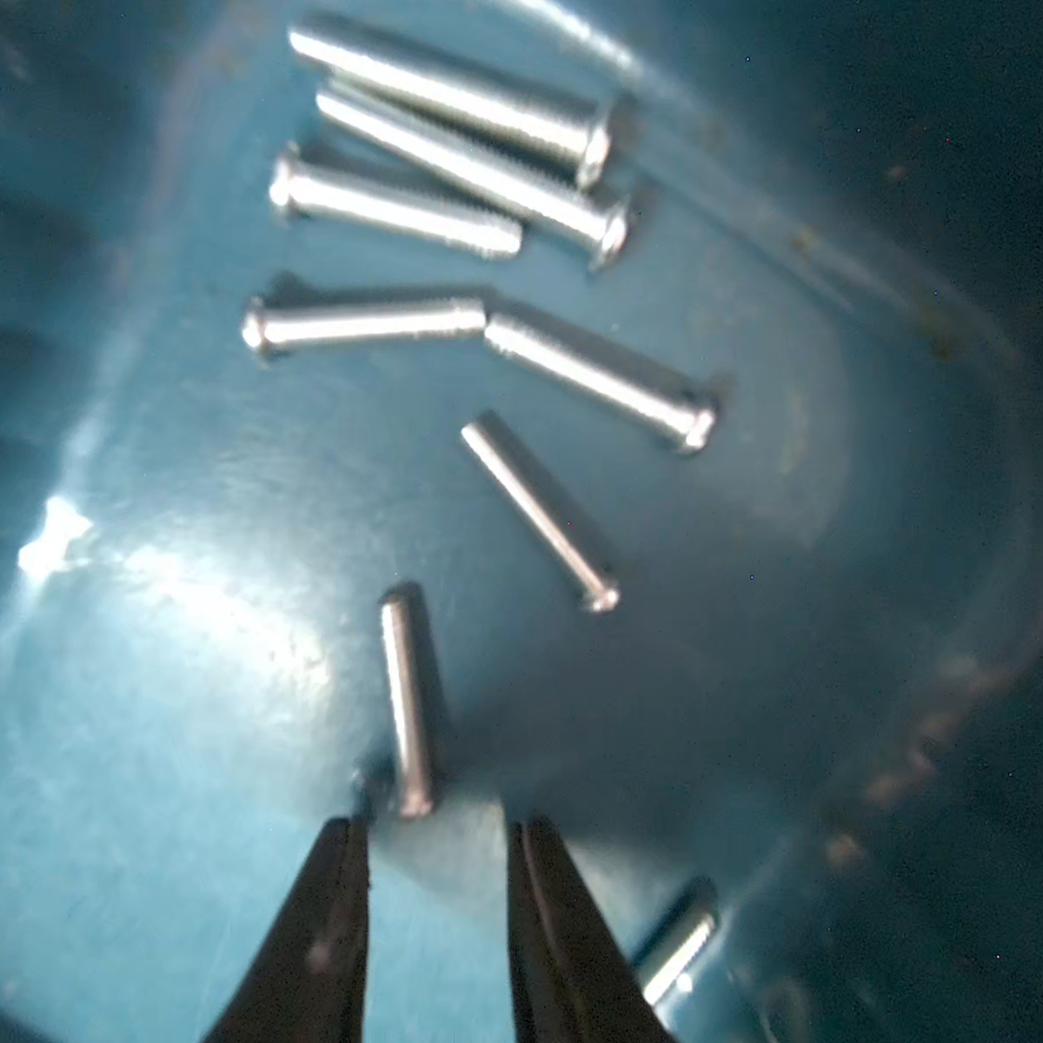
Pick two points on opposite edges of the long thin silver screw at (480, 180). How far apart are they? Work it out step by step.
Physical size ≈ 4.3 cm
Opposite edges: (322, 115), (625, 240)
Apparent size = sqrt((625 - 322)^2 + (240 - 115)^2) = 328 px
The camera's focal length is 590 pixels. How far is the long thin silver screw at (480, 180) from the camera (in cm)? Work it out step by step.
Distance from the camera = focal length * physical size / apparent size = 590 * 4.3 / 328 = 7.7 cm
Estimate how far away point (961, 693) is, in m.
0.09
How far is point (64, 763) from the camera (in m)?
0.10
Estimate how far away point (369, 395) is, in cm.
8.7
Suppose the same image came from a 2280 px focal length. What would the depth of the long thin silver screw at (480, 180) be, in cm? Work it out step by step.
Distance from the camera = focal length * physical size / apparent size = 2280 * 4.3 / 328 = 29.9 cm
